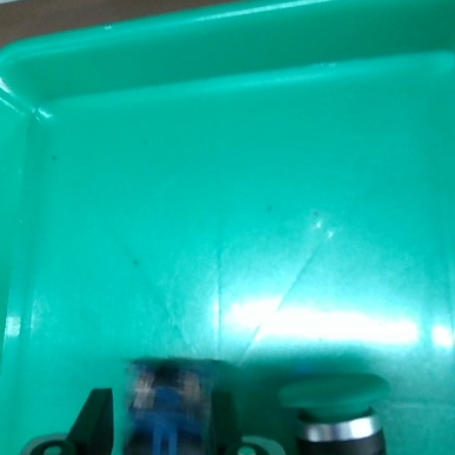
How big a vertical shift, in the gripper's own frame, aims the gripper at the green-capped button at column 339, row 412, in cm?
0.8 cm up
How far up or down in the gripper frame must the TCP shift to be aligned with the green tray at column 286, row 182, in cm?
8.6 cm up
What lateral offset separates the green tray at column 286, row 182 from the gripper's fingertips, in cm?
5.2 cm to the right
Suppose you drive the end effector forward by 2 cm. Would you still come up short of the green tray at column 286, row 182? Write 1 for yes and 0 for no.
1
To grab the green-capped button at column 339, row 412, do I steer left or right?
right
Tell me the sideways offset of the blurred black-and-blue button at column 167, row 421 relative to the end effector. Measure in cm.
0.3 cm to the right
